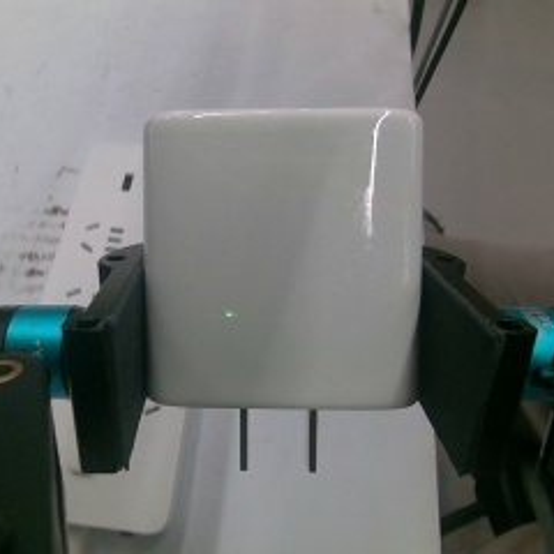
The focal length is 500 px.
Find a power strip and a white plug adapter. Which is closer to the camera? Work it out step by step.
Power strip: at (123, 502), depth: about 22.3 cm
White plug adapter: at (282, 213), depth: about 9.1 cm
Comparison: 9.1 < 22.3
Closer to the camera: white plug adapter
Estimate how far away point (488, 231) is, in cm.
111.8
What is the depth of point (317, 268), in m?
0.09
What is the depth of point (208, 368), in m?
0.09
